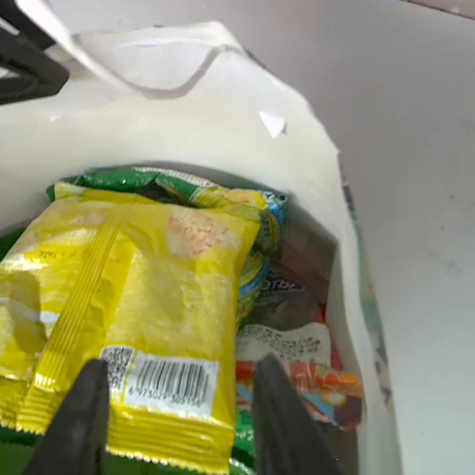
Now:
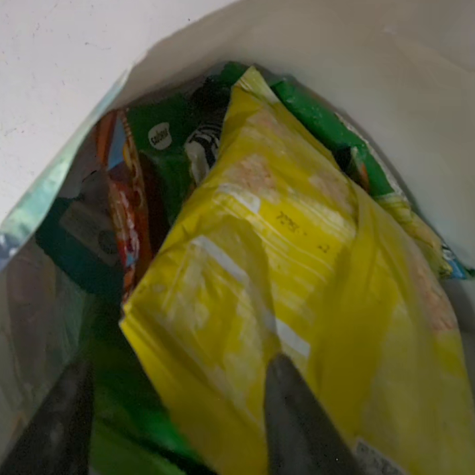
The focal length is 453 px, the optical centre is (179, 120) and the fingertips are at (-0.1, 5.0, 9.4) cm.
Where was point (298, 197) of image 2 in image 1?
[54, 236]
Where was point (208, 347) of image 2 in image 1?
out of view
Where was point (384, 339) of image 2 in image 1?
[126, 280]
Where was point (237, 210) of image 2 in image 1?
[10, 268]
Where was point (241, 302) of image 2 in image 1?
[0, 314]
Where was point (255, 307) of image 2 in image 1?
[12, 312]
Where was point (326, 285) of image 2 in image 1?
[77, 273]
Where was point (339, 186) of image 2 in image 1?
[100, 212]
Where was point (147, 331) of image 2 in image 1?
out of view
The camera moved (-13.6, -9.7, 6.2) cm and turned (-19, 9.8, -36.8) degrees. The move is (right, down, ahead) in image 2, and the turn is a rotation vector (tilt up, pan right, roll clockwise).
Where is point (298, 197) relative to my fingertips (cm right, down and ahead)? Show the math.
Same point in image 1: (54, 236)
Lens distortion: small
With the camera's turn undone = (54, 236) rotated by (19, -9.8, 36.8) degrees = (-31, -35)
Shift in x = -31 − 298 = -329 px
Pixels from centre = -31 − 179 = -210 px
Depth = (focal length × move right − pixels from centre × move ahead) / shift = (453 × (-13.6) − (-210) × 6.2) / (-329) = (-6160.8 − (-1302)) / (-329) = -4858.8 / (-329) = 14.8 cm
Right of the camera = (x − centre x) × depth / focal length = (298 − 179) × 14.8 / 453 = 3.9 cm
Down from the camera = (y − centre y) × depth / focal length = (197 − 120) × 14.8 / 453 = 2.5 cm
From the fingertips = (right, down, depth) − fingertips = (3.9, 2.5, 14.8) − (-0.1, 5.0, 9.4) = (4.0, -2.5, 5.4) cm
Between the fingers? no
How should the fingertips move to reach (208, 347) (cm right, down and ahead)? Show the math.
Same point in image 1: out of view, so can't triangulate
Estimated depth ≈ 11.1 cm
Right of the camera ≈ 0.7 cm
Down from the camera ≈ 5.2 cm
From the fingertips = (right, down, depth) − fingertips = (0.7, 5.2, 11.1) − (-0.1, 5.0, 9.4) = (0.8, 0.2, 1.7) cm
Between the fingers? maybe
